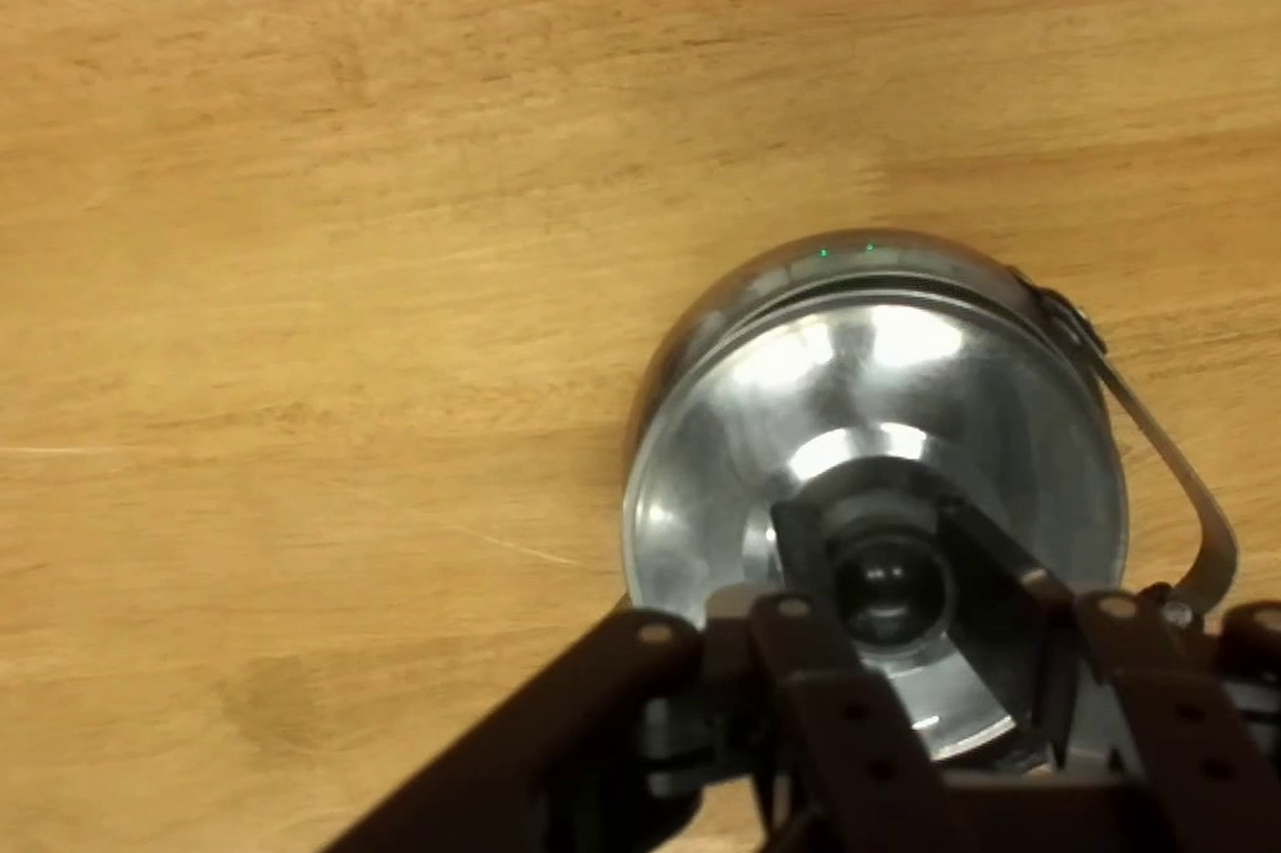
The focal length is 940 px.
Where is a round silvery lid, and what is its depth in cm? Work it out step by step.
Location: (881, 367)
Edges: (633, 461), (1106, 419)
Size in the image = sqrt((1106 - 633)^2 + (461 - 419)^2) = 475 px
Real size: about 8.7 cm
Depth = focal length * real size / size in the image = 940 * 8.7 / 475 = 17.2 cm
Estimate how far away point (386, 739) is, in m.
0.297
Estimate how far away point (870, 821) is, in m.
0.080
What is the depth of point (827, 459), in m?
0.172
